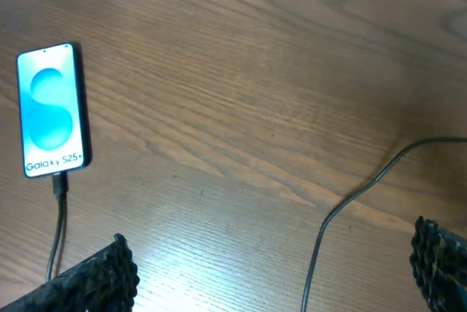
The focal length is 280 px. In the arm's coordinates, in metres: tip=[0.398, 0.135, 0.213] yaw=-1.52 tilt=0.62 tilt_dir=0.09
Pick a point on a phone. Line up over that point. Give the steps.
Phone: at (52, 96)
Going straight down, the gripper lands at: (269, 225)
Offset right in the image: about -0.259 m
Offset up in the image: about 0.145 m
Image right, in the arm's axes = (cos(yaw), sin(yaw)) = (cos(-1.52), sin(-1.52)) = (0.051, -0.999)
Image up, in the arm's axes = (-sin(yaw), cos(yaw)) = (0.999, 0.051)
Move = offset right * image right + offset up * image up = -0.259 * (0.051, -0.999) + 0.145 * (0.999, 0.051) = (0.132, 0.266) m
New position = tip + move = (0.398, 0.135) + (0.132, 0.266) = (0.530, 0.401) m
Distance to move = sqrt(0.132^2 + 0.266^2) = 0.297 m
Lined up to begin with (within 0.02 m)? 0.297 >= 0.02, so no
